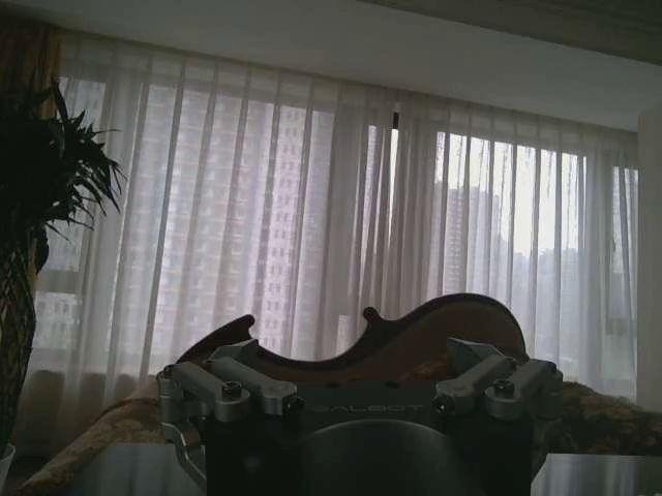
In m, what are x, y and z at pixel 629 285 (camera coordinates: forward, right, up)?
(2.887, 2.120, -0.248)

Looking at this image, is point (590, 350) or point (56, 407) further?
point (590, 350)

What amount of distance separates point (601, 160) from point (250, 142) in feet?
8.199

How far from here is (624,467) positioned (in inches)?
24.11

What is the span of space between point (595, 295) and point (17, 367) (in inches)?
130.99

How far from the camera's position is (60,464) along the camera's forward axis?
2.863ft

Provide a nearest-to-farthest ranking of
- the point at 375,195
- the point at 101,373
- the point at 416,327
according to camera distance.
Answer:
the point at 416,327, the point at 101,373, the point at 375,195

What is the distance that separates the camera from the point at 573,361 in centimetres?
275.9

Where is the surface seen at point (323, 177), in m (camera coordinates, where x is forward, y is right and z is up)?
(2.526, -0.061, 0.460)

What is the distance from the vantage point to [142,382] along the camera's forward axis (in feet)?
7.209

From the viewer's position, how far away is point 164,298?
2.286 meters

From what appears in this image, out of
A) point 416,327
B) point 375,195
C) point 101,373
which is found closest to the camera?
point 416,327

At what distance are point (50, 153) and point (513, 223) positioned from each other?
2614 millimetres

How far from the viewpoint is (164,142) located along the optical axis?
7.752 ft

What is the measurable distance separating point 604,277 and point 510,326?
140.7 centimetres

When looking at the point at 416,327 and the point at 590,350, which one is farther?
the point at 590,350

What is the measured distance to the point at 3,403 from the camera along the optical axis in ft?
5.004

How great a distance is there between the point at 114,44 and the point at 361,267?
195.5 centimetres

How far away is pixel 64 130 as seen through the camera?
1.550 meters

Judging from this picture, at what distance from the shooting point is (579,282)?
2.822 metres

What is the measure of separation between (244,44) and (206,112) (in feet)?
1.543

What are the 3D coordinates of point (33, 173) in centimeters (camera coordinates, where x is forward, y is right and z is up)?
(148.2, -110.0, 28.7)

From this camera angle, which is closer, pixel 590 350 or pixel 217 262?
pixel 217 262
